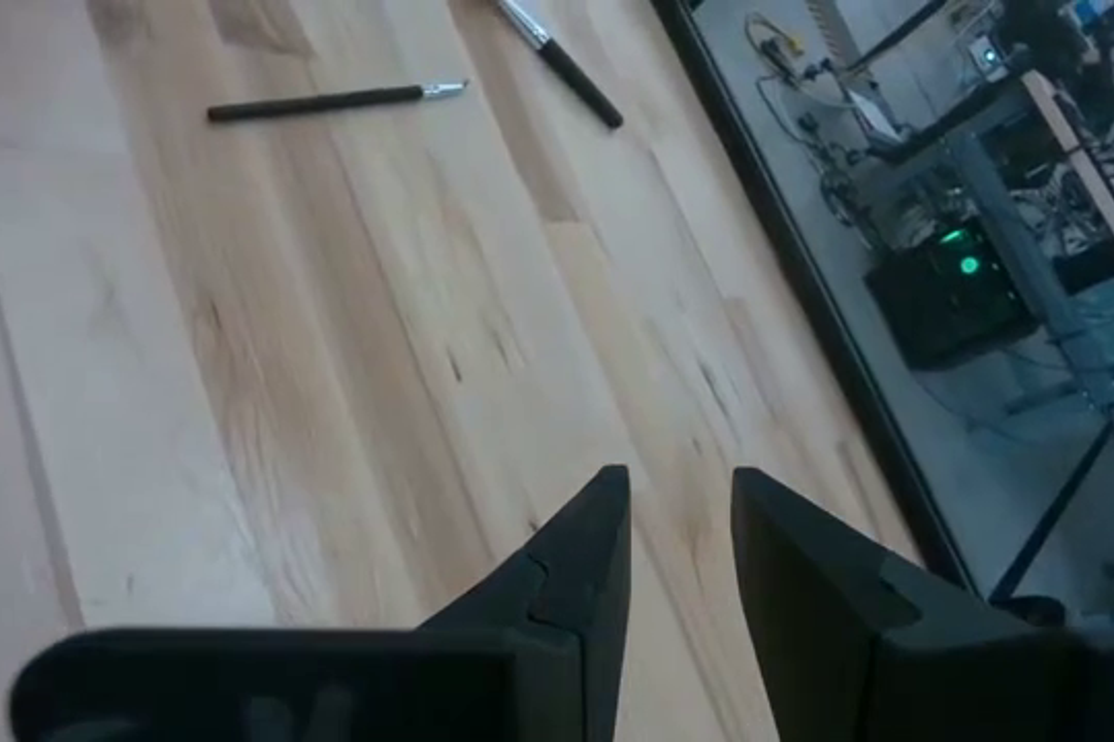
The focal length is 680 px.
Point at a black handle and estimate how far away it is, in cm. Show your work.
Position in the image: (553, 52)
Edge pixels: (545, 45), (619, 125)
Size in pixels = √((619 − 545)² + (125 − 45)²) = 109 px
Actual size ≈ 6.7 cm
Depth = focal length × actual size / size in pixels = 680 × 6.7 / 109 = 41.8 cm
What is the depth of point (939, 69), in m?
3.357
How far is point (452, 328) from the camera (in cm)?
29.4
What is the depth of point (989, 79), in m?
3.172
